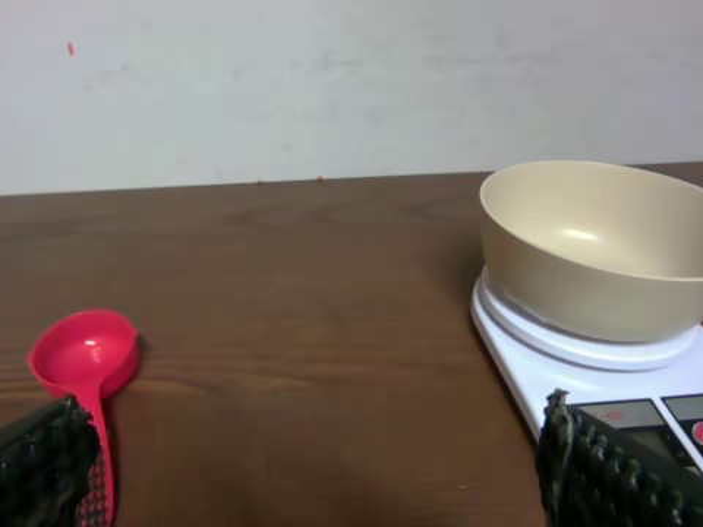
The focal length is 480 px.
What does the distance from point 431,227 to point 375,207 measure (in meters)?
0.073

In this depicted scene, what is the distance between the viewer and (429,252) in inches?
18.27

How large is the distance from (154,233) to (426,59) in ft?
1.189

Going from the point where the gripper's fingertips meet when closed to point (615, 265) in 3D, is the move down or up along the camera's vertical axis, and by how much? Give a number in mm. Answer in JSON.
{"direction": "up", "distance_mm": 32}

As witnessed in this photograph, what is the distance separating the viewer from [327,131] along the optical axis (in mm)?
577

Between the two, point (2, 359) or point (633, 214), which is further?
point (633, 214)

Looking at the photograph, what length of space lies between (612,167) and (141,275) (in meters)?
0.405

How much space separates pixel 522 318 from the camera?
32.5 cm

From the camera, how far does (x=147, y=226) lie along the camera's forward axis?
1.637 ft

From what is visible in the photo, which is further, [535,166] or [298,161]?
[298,161]

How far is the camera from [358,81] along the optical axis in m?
0.553

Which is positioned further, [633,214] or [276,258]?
[276,258]

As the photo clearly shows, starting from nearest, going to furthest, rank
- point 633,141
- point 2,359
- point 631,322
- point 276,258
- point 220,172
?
point 631,322, point 2,359, point 276,258, point 220,172, point 633,141

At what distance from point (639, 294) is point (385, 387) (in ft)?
0.512

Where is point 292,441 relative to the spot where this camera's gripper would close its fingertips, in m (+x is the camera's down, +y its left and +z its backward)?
(0.072, 0.028, -0.185)

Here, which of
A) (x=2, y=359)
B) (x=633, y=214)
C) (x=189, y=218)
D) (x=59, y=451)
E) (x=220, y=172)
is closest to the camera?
(x=59, y=451)

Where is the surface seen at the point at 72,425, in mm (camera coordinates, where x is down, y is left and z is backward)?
(30, 52, -85)

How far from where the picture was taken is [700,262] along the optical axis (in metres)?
0.333

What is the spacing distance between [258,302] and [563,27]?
472 mm

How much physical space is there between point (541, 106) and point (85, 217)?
559mm

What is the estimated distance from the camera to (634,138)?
65.1 centimetres

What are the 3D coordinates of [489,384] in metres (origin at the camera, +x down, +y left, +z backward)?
(0.081, -0.091, -0.323)

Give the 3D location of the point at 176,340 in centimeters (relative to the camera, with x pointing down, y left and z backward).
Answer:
(5.8, 13.2, -34.8)

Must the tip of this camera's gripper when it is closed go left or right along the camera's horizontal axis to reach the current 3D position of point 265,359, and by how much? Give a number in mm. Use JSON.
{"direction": "left", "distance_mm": 54}

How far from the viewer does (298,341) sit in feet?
1.157

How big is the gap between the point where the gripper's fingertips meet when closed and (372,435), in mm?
203

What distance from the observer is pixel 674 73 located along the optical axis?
0.611m
